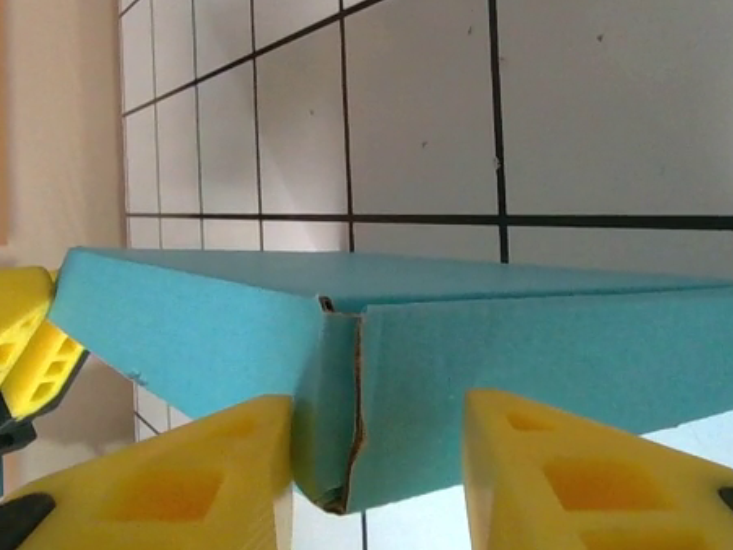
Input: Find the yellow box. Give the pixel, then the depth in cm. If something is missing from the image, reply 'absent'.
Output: absent
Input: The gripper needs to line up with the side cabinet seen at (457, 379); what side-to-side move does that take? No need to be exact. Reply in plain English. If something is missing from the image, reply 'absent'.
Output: absent
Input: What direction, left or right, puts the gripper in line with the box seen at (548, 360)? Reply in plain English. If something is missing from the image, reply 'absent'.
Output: Going by the photo, right.
